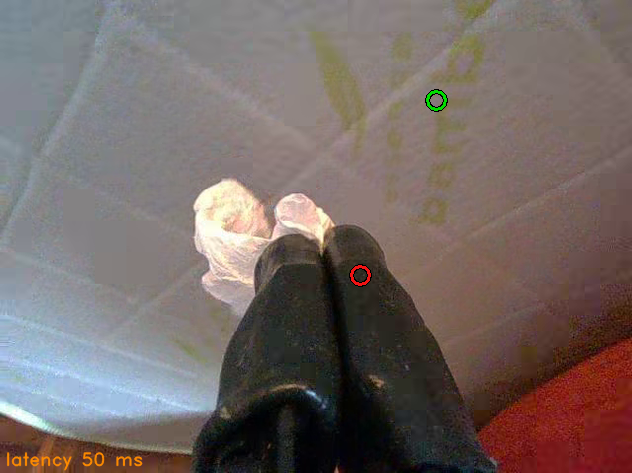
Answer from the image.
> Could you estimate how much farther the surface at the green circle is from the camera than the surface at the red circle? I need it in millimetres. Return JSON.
{"result_mm": 114}
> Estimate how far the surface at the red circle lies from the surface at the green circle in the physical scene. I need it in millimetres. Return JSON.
{"result_mm": 142}
